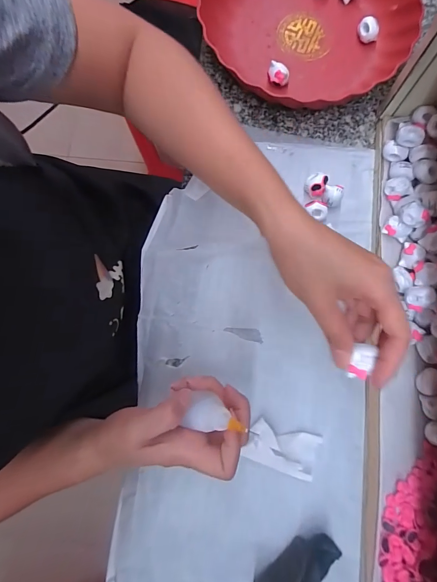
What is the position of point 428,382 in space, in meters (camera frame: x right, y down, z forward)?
(0.195, 0.081, 0.270)

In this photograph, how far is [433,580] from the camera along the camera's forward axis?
26.3 centimetres

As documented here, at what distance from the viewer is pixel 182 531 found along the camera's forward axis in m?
0.324

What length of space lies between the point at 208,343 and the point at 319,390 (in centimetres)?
11.8

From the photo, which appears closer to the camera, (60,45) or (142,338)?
(60,45)

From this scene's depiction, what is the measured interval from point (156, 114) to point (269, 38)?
0.753 ft

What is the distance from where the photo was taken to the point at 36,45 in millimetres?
186

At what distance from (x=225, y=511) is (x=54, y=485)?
150mm

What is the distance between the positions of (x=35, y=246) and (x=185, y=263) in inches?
5.11

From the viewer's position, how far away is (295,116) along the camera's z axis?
327mm

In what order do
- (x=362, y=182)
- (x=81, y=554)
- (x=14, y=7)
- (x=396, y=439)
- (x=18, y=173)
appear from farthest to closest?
1. (x=81, y=554)
2. (x=362, y=182)
3. (x=396, y=439)
4. (x=18, y=173)
5. (x=14, y=7)

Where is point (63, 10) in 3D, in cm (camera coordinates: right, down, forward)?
(-9.7, -18.0, 18.6)

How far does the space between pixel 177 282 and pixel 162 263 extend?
0.025m

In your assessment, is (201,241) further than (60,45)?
Yes

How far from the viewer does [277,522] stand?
0.308m

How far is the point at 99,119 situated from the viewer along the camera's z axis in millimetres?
685

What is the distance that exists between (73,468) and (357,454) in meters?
0.244

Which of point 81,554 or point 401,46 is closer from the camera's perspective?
point 401,46

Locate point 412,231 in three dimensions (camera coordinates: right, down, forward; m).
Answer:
(0.195, -0.061, 0.274)

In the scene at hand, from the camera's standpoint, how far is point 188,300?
0.328 meters

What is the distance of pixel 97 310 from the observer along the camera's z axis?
29.6 cm

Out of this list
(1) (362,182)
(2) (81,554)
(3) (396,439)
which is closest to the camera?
(3) (396,439)

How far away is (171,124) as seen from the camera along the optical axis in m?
0.234
